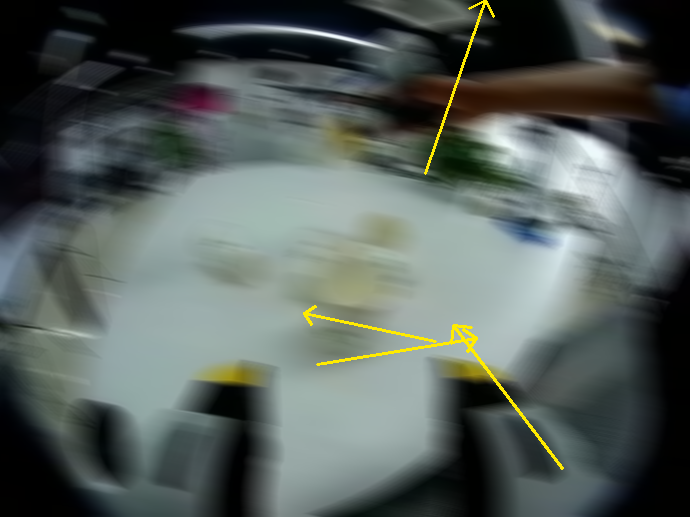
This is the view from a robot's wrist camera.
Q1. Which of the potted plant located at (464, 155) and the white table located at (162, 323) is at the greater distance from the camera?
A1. the potted plant

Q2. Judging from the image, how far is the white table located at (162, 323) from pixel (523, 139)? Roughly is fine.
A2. around 2566 mm

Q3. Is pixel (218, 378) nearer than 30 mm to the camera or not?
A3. nope

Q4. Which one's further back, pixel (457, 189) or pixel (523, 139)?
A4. pixel (523, 139)

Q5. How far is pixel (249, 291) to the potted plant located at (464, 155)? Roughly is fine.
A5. around 790 mm

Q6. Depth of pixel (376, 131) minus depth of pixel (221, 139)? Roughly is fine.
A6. around -587 mm

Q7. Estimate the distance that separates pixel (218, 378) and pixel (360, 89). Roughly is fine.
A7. around 5893 mm

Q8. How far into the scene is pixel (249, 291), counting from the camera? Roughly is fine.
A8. around 307 mm

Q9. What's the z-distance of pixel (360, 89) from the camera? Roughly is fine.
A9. around 4337 mm

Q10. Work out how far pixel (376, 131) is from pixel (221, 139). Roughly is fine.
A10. around 977 mm

